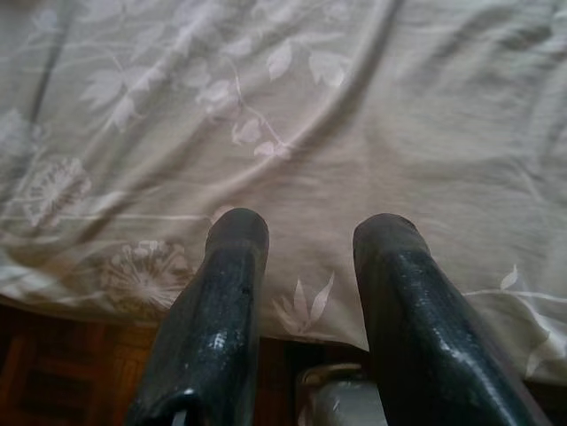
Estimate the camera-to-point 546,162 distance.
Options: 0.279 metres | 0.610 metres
0.279 metres
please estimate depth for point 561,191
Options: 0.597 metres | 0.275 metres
0.275 metres
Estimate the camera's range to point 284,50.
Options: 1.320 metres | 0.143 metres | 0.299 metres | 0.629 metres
0.299 metres
